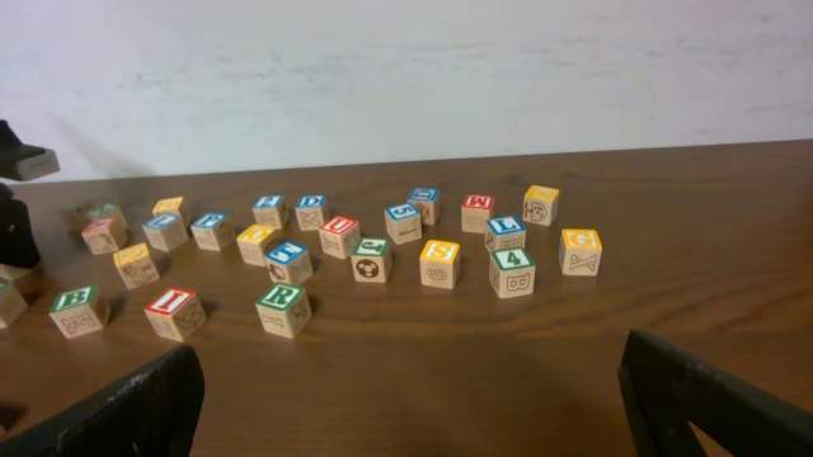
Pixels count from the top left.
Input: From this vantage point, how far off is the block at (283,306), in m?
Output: 0.319 m
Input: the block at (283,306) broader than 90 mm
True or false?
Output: false
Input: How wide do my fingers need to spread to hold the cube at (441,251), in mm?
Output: 35 mm
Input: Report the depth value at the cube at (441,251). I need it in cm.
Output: 36.2 cm
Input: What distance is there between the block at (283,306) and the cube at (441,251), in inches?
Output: 5.5 in
